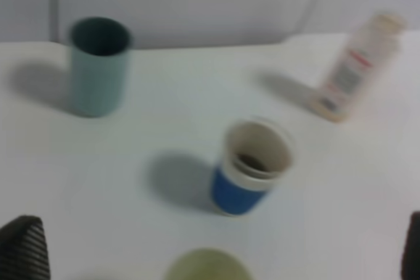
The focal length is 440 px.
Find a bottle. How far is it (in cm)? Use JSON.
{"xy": [354, 70], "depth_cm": 54.8}
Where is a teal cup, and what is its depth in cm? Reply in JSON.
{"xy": [99, 66], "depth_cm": 46.9}
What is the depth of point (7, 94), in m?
0.53
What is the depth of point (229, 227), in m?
0.47
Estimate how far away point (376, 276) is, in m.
0.47
